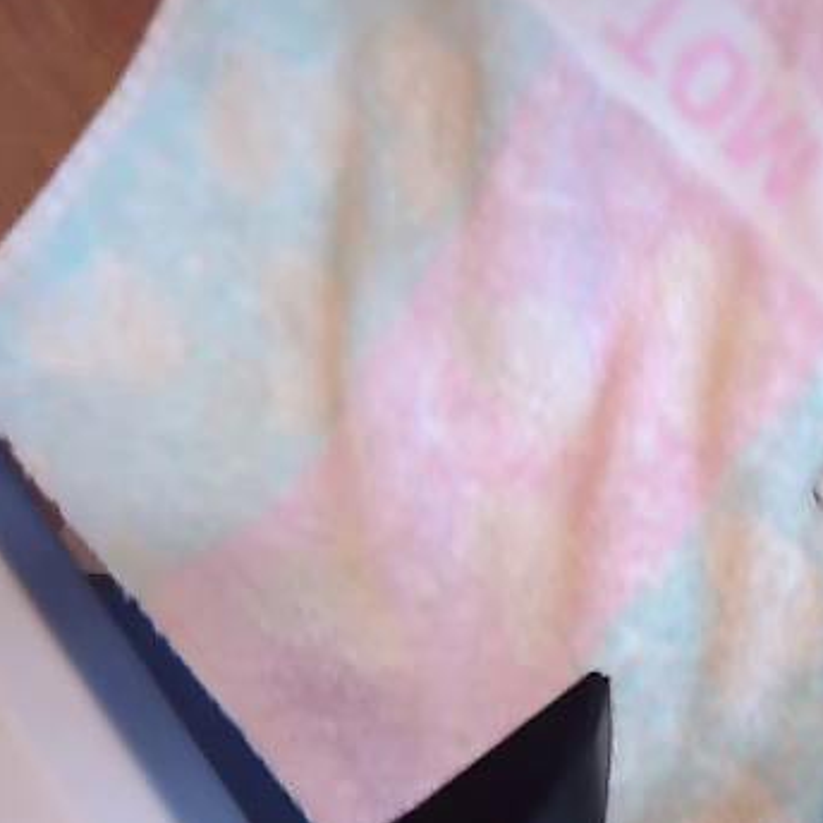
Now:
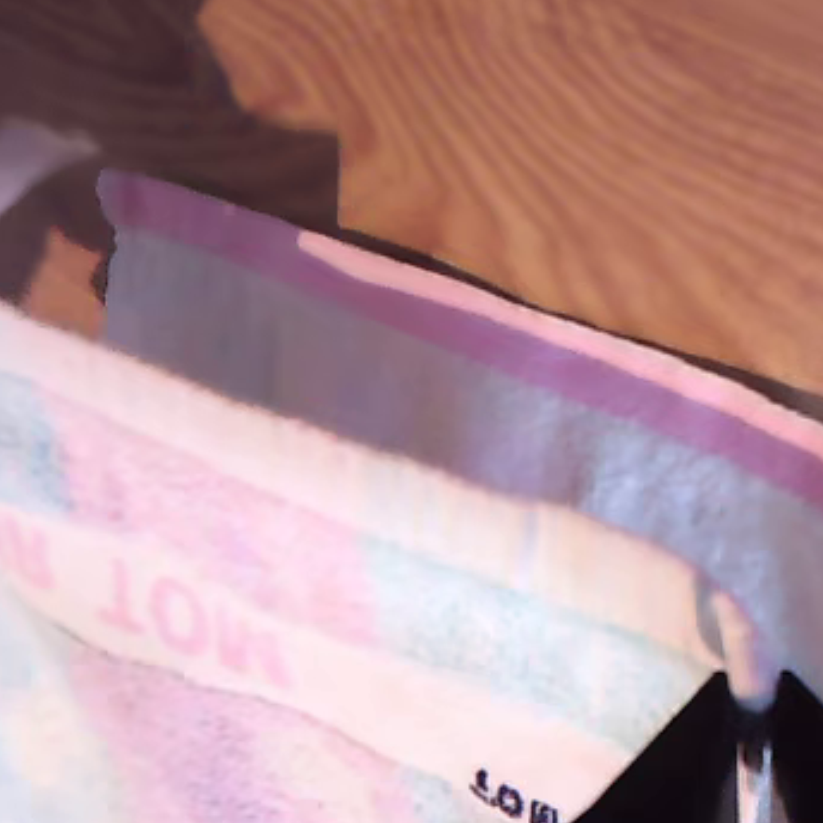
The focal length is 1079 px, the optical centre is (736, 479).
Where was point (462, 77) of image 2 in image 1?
out of view
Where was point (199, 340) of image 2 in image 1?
out of view
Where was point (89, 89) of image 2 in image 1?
out of view
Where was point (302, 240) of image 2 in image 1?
out of view
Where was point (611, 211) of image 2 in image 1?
out of view
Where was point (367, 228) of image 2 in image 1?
out of view
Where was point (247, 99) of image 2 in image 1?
out of view
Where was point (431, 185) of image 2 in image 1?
out of view
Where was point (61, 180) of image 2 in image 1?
out of view
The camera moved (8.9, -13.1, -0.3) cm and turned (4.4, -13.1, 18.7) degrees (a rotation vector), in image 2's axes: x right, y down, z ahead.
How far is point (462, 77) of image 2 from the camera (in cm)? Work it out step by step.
Match in image 1: out of view, so can't triangulate
Estimated depth ~ 21.2 cm
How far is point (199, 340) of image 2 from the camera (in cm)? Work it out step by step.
Match in image 1: out of view, so can't triangulate
Estimated depth ~ 24.8 cm
